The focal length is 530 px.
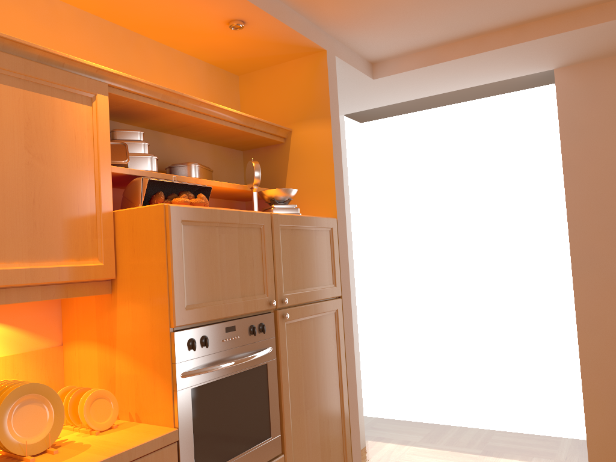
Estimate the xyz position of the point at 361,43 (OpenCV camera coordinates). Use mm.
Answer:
(304, -1072, 3042)

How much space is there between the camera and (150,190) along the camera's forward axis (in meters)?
2.10

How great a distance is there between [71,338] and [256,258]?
0.77 meters

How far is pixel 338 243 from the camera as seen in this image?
2.81 m

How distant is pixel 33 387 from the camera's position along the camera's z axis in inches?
63.2

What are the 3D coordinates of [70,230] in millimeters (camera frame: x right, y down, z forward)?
(-790, -3, 1775)

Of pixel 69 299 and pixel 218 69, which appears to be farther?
pixel 218 69

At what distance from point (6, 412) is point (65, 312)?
0.58 metres

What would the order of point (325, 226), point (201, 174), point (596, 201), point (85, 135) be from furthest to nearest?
point (596, 201), point (325, 226), point (201, 174), point (85, 135)

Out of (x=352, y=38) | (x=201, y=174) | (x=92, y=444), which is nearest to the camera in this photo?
(x=92, y=444)

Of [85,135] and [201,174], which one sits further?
[201,174]

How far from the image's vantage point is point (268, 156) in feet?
10.0

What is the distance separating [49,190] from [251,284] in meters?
0.82

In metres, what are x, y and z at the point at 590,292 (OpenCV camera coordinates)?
(1.73, 0.38, 3.26)

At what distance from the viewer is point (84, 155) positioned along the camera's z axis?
6.06 ft

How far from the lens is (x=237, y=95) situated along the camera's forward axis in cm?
314

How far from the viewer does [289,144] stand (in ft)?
9.77

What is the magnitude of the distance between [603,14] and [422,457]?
3.07 m

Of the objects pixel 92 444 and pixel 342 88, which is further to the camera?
pixel 342 88

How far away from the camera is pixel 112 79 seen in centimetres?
197

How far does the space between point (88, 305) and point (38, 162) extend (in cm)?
58

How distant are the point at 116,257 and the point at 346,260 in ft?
4.29

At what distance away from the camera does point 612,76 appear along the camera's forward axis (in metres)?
3.22
